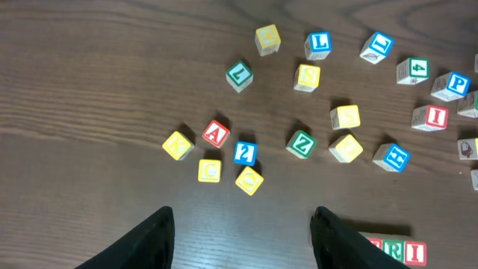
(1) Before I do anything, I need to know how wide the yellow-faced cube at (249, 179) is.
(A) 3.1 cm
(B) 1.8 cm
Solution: A
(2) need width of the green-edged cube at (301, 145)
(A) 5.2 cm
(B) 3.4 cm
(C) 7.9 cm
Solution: B
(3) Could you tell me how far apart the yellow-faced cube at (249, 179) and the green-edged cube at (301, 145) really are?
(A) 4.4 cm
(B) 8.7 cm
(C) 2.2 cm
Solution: B
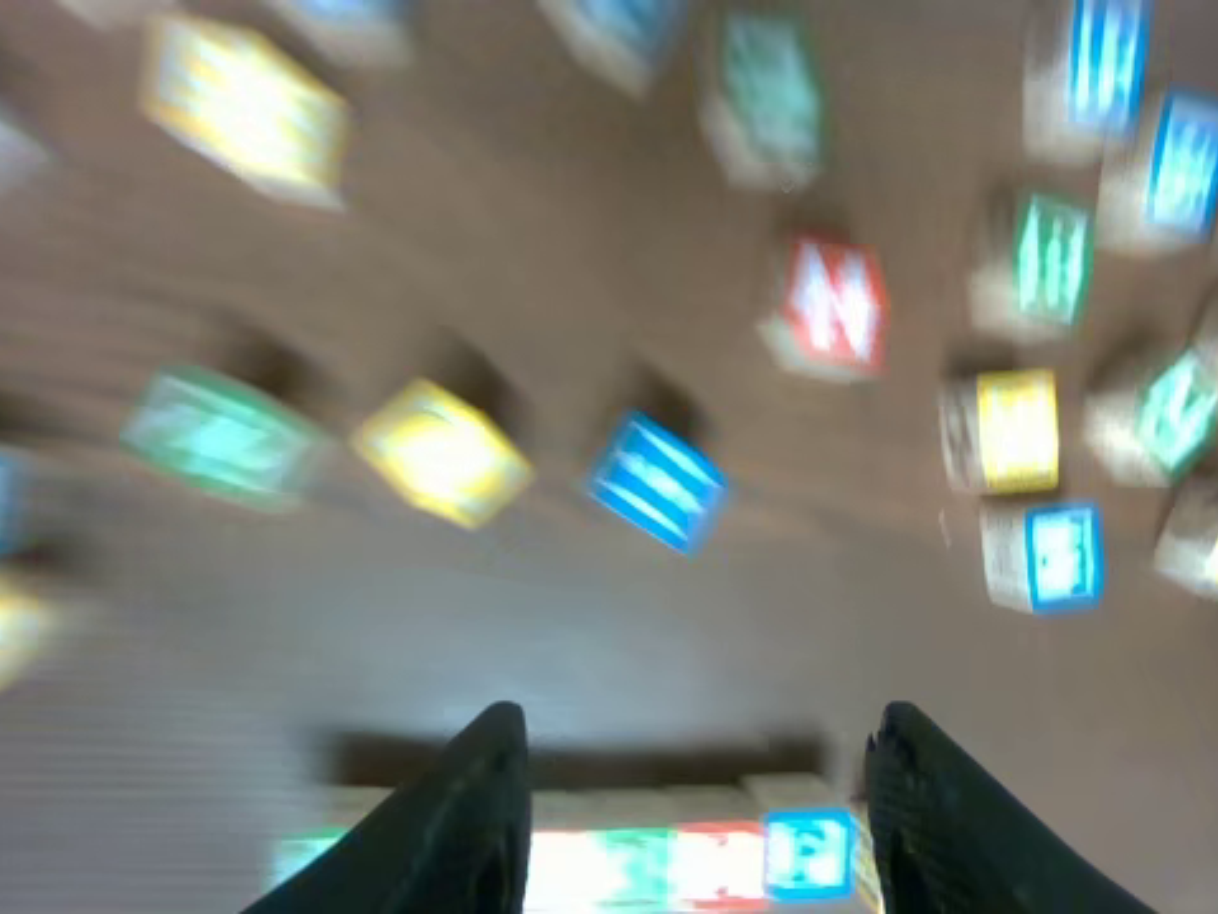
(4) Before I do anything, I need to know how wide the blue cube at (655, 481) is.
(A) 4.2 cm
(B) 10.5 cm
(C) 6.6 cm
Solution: A
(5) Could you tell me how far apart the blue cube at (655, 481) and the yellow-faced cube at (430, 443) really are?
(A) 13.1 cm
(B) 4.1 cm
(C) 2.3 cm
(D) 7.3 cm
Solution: D
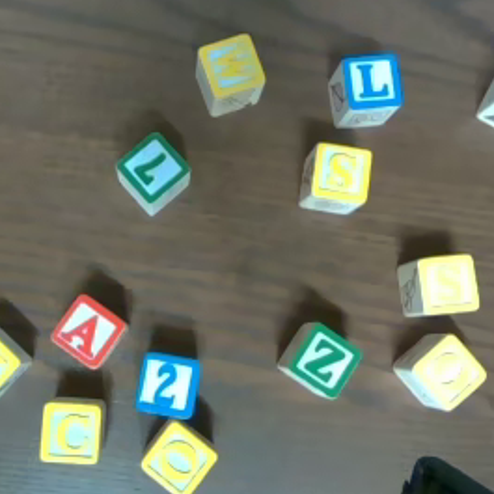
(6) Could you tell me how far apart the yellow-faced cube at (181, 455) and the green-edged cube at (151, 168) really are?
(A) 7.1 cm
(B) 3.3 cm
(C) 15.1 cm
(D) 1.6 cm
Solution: C
